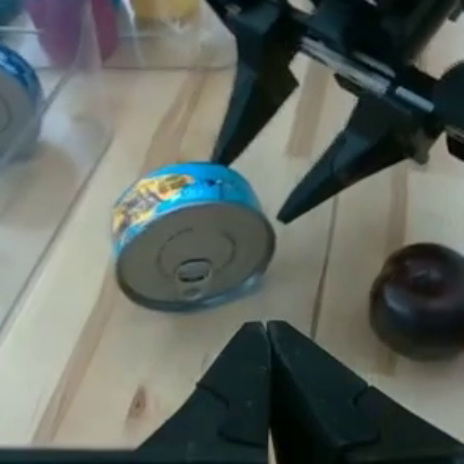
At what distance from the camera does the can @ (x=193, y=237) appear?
From where the picture was taken, the can @ (x=193, y=237) is about 25.5 cm away.
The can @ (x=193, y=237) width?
To fit around the can @ (x=193, y=237), the fingers should spread 7.8 cm.
